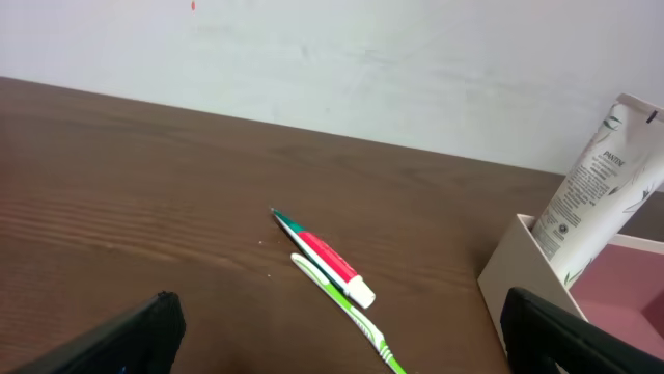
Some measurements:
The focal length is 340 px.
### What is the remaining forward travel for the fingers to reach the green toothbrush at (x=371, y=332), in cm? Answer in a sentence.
The axial distance from the jaws to the green toothbrush at (x=371, y=332) is 12.5 cm.

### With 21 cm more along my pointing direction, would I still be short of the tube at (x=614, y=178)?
no

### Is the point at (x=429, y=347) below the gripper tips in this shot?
Yes.

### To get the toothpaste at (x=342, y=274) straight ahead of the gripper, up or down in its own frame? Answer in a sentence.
For pointing at the toothpaste at (x=342, y=274), the required vertical shift in the gripper's frame is down.

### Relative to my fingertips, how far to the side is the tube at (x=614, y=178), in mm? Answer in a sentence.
Measured left/right from the fingertips, the tube at (x=614, y=178) sits 208 mm right.

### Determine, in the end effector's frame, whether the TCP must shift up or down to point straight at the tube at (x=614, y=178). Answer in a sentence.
For pointing at the tube at (x=614, y=178), the required vertical shift in the end effector's frame is down.

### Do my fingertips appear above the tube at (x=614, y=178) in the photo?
No.

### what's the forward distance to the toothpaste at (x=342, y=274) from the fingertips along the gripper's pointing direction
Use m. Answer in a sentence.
The gripper's remaining advance to be level with the toothpaste at (x=342, y=274) is 0.172 m.

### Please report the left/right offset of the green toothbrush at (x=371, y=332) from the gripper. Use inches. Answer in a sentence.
Relative to the jaws, the side-to-side position of the green toothbrush at (x=371, y=332) is 1.2 in right.

